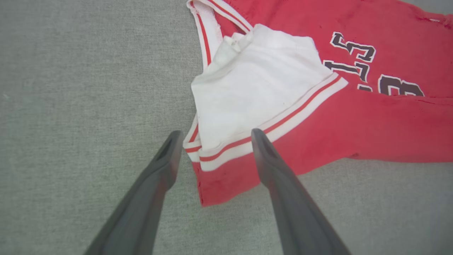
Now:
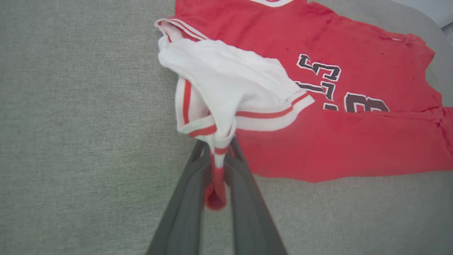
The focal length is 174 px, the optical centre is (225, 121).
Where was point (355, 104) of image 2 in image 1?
[389, 87]
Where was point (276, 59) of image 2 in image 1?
[308, 37]
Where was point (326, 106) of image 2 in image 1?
[360, 87]
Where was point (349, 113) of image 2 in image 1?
[384, 96]
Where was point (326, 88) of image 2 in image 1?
[360, 68]
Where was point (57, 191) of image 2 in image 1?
[93, 163]
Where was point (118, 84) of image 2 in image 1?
[148, 60]
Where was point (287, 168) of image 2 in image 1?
[318, 149]
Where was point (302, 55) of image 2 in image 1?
[336, 33]
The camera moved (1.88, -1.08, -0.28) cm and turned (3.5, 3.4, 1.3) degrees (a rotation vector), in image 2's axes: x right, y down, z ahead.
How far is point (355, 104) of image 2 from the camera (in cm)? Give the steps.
In image 1: (389, 87)
Lens distortion: too large to triangulate
Depth ≈ 22.1 cm
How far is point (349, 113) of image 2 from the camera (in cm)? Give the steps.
In image 1: (384, 96)
Lens distortion: too large to triangulate
Depth ≈ 20.7 cm
